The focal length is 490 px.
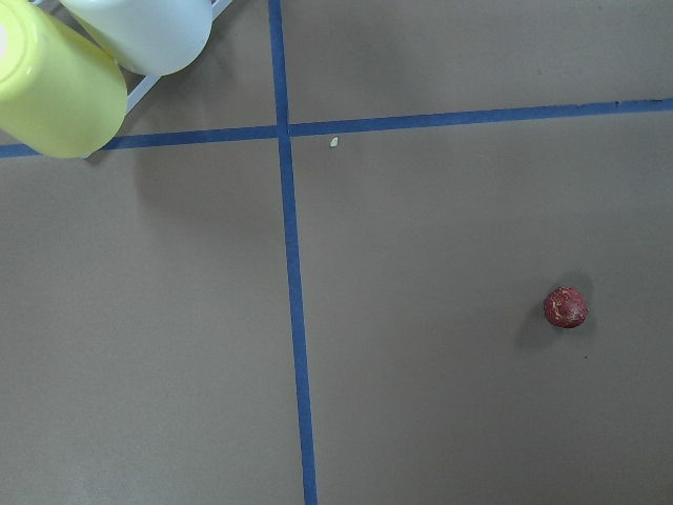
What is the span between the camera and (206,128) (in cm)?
38.2

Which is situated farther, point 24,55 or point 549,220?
point 549,220

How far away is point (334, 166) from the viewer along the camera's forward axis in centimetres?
38.3

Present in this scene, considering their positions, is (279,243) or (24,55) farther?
(279,243)

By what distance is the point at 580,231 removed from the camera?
15.12 inches

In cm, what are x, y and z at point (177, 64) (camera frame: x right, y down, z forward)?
(-9.8, -11.8, 30.1)

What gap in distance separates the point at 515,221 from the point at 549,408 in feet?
0.49

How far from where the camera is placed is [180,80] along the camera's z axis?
38.2cm

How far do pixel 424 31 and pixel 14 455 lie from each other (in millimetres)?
460

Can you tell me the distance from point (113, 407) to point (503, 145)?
366 mm

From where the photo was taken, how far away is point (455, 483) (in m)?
0.38

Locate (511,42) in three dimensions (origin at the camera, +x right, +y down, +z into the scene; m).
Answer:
(0.138, -0.168, 0.385)

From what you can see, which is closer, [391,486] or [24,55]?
[24,55]

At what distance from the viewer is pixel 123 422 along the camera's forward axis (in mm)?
378

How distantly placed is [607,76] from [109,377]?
45.6 centimetres

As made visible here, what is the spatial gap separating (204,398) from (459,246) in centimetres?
23.0

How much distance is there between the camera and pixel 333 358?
0.38 m

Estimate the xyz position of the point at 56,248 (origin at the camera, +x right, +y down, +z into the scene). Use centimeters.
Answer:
(-21.8, -0.5, 37.9)

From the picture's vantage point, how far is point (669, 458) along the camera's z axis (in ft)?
1.26

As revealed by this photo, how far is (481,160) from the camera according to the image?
384mm

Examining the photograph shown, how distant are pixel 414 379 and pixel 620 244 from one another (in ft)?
0.64
